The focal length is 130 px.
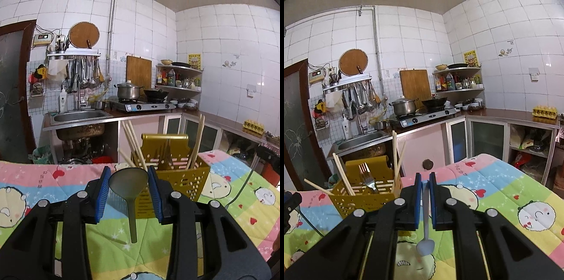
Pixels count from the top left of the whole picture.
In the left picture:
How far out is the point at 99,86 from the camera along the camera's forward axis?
138.3 centimetres

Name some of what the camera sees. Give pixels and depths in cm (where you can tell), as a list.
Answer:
- yellow perforated utensil caddy (180, 181): 22.6 cm
- pot (128, 90): 125.7 cm
- grey-green spoon (128, 183): 11.4 cm
- sink (79, 116)

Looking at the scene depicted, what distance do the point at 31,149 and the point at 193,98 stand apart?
2422 mm

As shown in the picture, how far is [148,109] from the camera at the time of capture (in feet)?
4.593

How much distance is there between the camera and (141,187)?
0.113 m

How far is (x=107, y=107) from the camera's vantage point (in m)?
1.444

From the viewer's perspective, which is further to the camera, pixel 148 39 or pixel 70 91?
pixel 148 39

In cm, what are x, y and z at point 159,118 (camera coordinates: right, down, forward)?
(21.2, -23.5, 143.7)

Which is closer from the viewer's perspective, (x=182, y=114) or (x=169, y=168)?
(x=169, y=168)

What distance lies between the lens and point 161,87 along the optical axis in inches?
77.90

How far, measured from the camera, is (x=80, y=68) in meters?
1.132

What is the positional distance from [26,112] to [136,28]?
69.66 inches

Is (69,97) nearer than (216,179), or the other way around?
(216,179)

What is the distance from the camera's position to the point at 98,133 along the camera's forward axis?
1101 mm

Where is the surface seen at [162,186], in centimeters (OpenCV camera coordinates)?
(1.6, 3.3, 8.9)

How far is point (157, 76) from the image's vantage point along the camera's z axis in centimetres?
188.5

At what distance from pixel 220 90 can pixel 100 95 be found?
1676 mm

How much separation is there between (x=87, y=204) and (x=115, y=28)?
1.866m
